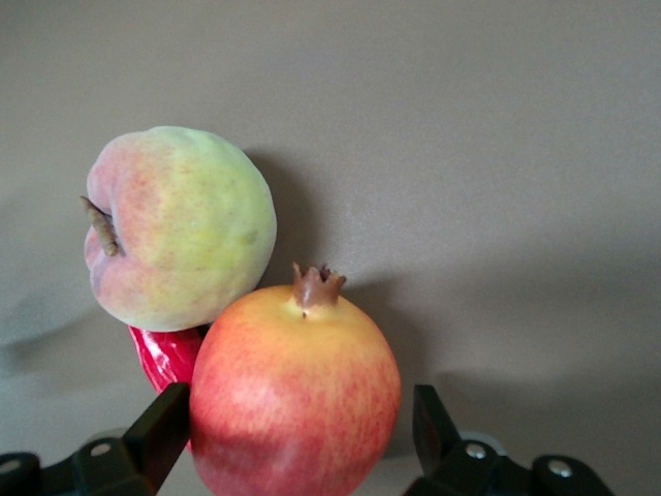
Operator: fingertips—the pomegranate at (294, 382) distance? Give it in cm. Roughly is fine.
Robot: 5 centimeters
